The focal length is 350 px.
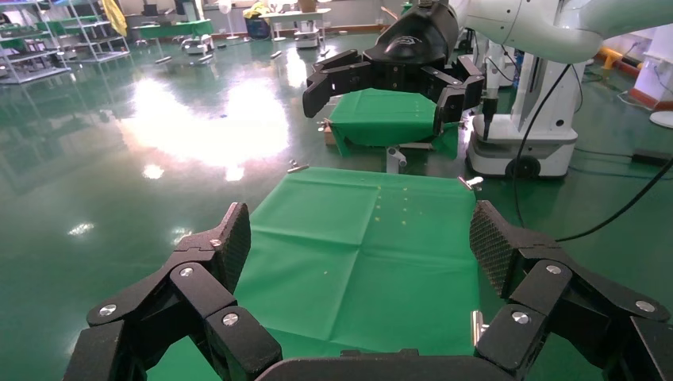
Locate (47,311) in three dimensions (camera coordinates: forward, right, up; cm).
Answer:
(142.7, -121.0, -48.8)

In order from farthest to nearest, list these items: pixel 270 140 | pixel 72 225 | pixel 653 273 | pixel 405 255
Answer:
pixel 270 140 → pixel 72 225 → pixel 653 273 → pixel 405 255

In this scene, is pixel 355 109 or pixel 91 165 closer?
pixel 355 109

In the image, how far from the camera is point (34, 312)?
1.428 m

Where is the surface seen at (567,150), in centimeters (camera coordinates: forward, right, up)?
(177.1, 119.2, 22.9)

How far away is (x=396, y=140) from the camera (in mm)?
1399

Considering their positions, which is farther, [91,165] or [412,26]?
[91,165]

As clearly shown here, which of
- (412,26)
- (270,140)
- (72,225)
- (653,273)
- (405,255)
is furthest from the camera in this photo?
(270,140)

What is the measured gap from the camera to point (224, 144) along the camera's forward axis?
2685 millimetres

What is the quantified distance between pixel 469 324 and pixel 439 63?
502mm

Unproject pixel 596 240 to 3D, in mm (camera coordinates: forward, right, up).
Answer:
(1508, 1142, -204)

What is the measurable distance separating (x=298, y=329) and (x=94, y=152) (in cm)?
269.5

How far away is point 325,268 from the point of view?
0.747 meters

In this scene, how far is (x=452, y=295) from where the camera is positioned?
67.9cm

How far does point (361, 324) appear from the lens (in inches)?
24.92

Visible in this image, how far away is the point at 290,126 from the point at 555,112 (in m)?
1.961

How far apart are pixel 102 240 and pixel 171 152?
98.5 centimetres

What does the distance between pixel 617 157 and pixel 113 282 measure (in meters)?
2.857

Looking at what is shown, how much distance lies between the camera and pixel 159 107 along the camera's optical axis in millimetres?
3343

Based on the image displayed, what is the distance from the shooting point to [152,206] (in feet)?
6.658

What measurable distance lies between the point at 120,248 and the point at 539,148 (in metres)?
2.214

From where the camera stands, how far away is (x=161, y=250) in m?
1.722

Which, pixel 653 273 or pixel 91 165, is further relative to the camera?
pixel 91 165
